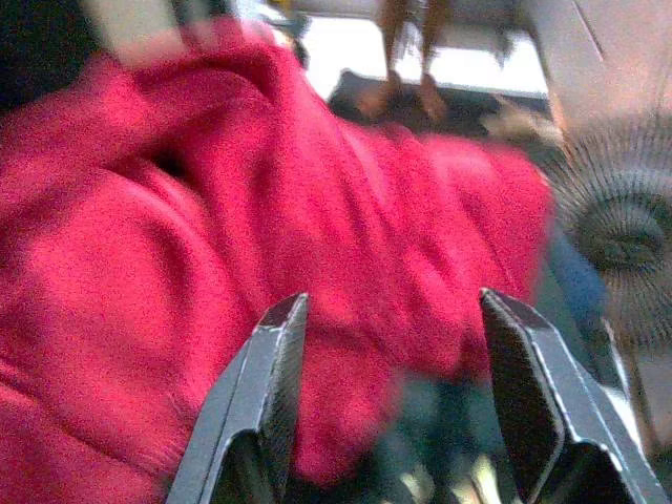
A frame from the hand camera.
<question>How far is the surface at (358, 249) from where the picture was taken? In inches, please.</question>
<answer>5.1</answer>
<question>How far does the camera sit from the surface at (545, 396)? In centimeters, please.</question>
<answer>7.3</answer>
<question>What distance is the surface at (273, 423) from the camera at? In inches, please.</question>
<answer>2.9</answer>
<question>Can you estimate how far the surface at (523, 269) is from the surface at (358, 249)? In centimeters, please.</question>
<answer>6.2</answer>
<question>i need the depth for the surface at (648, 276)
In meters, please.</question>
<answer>0.571</answer>
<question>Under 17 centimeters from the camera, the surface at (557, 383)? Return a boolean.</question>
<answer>true</answer>
